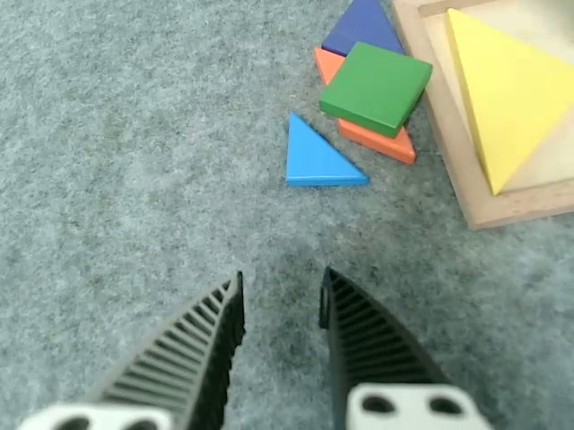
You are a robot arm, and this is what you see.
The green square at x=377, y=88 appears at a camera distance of 16.3 cm.
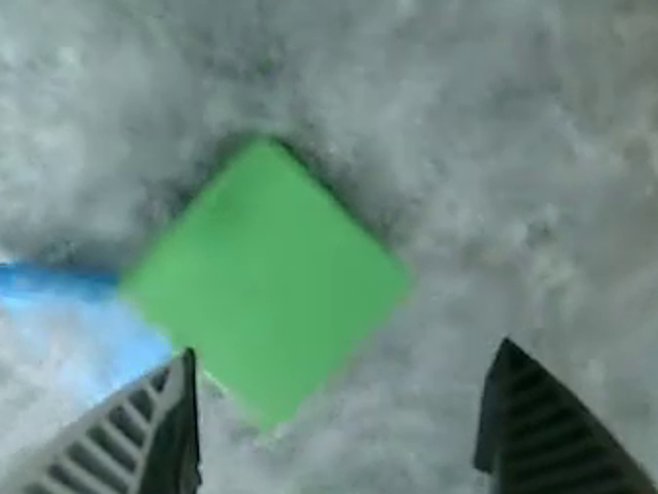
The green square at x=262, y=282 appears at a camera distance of 15.0 cm.
